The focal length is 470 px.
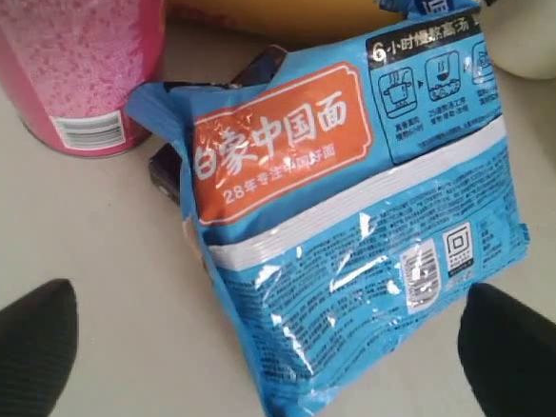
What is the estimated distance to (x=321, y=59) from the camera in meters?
0.165

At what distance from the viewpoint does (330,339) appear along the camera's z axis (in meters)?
0.186

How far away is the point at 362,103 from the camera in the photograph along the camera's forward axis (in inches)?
6.79

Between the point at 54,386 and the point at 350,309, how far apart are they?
11.3 cm

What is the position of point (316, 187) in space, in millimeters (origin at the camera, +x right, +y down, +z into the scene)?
(14, -8, 169)

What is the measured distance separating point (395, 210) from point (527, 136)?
5.81 inches

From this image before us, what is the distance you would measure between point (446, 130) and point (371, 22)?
2.45 inches

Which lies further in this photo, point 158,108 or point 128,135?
point 128,135

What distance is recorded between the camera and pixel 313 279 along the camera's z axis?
17.7 cm

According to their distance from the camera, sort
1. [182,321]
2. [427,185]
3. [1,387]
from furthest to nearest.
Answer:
[182,321], [427,185], [1,387]

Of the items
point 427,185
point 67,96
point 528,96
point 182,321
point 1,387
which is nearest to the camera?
point 1,387

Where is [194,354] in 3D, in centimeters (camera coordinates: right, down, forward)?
(-3.6, 6.2, 20.5)

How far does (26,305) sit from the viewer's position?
3.89 inches

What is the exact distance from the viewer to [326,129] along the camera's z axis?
0.550ft

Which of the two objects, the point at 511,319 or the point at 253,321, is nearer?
the point at 511,319

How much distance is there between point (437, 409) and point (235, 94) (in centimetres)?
17.2

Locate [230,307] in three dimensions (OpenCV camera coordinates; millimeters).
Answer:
(-17, 36, 173)

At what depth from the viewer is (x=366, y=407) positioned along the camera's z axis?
21.7 centimetres

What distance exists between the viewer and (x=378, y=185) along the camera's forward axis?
177mm

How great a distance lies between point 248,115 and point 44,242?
0.110 meters

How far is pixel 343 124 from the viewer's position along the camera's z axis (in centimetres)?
17.0

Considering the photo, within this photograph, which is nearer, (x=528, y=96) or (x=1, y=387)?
(x=1, y=387)
